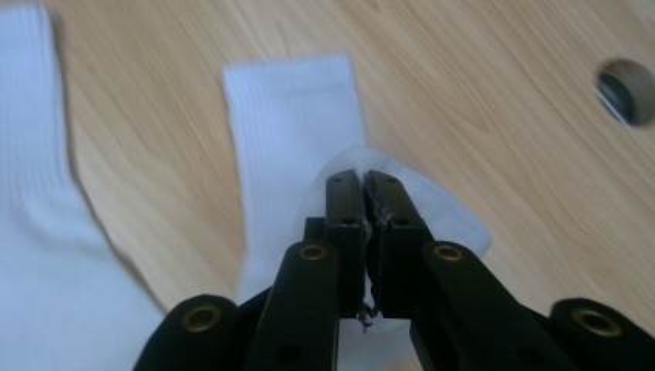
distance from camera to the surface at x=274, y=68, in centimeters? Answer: Estimated at 18.7 cm.
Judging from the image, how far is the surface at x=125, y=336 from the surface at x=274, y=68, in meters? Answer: Estimated: 0.150 m.
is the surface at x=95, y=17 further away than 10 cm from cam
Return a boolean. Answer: True
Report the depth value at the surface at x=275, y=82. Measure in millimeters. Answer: I'd estimate 185 mm.
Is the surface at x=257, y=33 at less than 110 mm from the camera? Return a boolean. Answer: False
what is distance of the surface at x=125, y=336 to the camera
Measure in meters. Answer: 0.148 m from the camera.
